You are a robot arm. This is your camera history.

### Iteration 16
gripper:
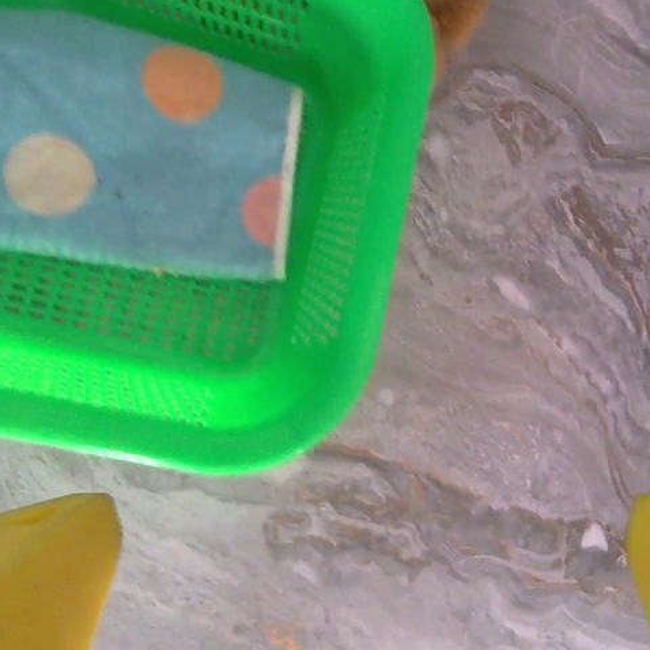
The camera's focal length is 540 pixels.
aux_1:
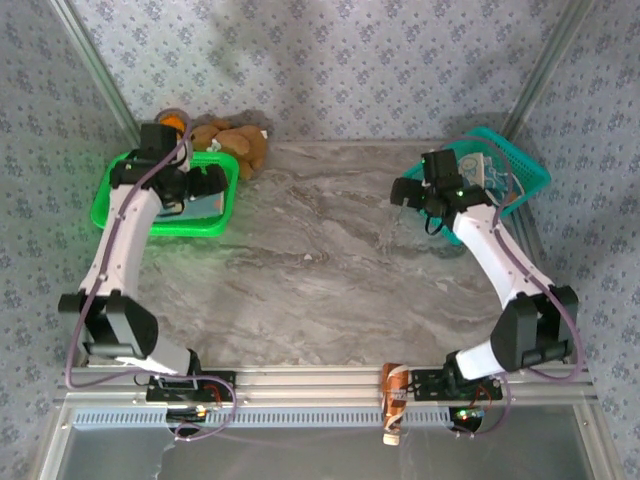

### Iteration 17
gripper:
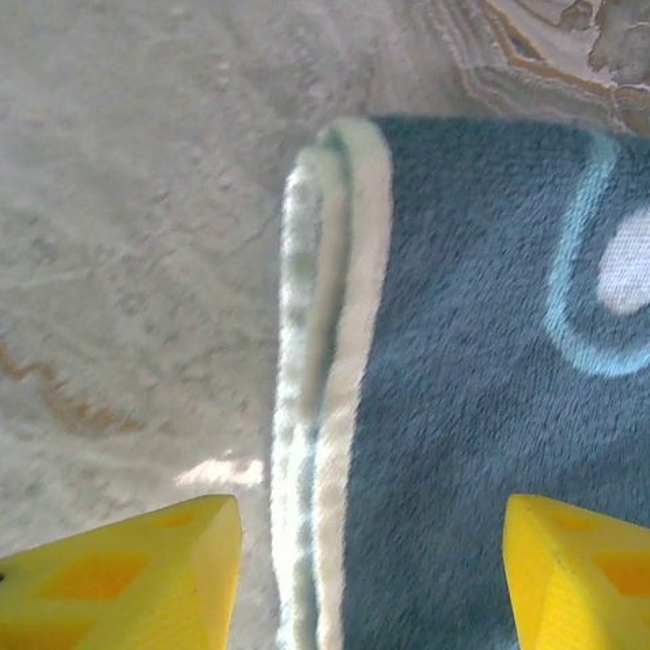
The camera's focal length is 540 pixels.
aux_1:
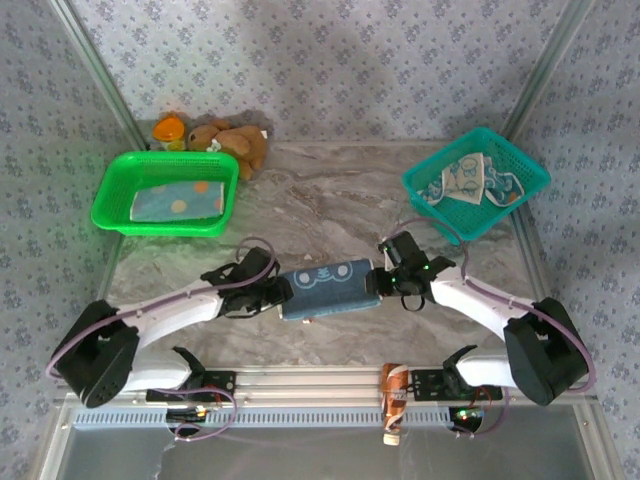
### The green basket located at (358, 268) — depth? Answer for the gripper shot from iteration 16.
24.5 centimeters.

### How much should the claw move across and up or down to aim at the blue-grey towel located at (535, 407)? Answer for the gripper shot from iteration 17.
3.8 centimeters right, 0.1 centimeters up.

